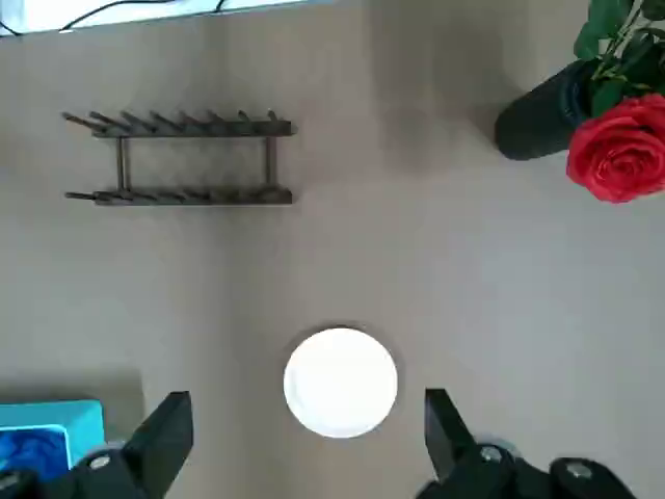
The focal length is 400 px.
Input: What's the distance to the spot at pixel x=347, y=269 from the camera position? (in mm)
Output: roughly 655 millimeters
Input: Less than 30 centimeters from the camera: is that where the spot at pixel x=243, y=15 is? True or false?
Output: false
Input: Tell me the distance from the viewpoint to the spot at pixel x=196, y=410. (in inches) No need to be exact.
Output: roughly 27 inches
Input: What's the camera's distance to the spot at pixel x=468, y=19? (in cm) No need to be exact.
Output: roughly 62 centimeters
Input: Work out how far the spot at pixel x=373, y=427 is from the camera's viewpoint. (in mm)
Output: roughly 676 millimeters
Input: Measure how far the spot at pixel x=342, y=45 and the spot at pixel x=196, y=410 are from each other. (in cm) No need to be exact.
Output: roughly 64 centimeters
